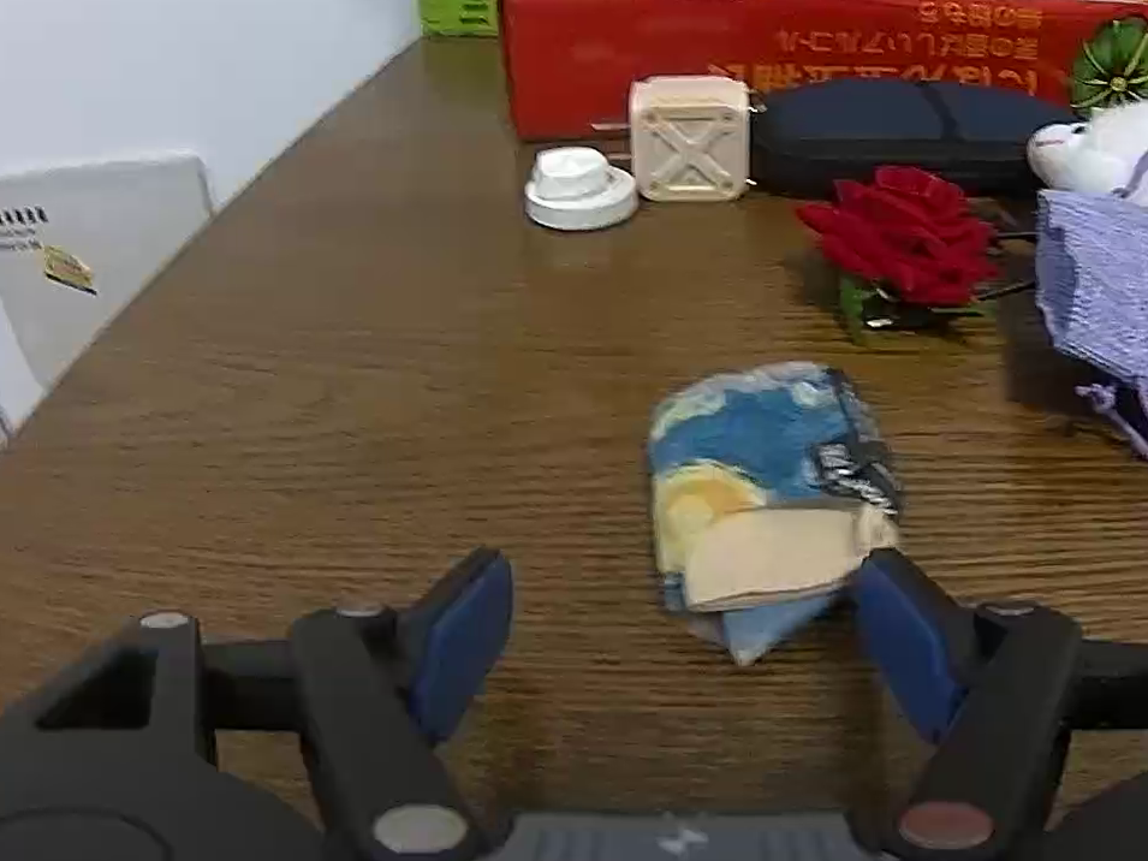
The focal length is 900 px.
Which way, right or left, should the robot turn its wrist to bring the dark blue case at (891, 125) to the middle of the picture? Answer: Right
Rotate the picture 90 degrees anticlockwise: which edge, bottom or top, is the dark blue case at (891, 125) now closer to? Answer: Top
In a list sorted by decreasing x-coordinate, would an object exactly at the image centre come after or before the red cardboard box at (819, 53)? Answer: After
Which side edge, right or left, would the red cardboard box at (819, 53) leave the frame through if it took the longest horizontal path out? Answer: Left
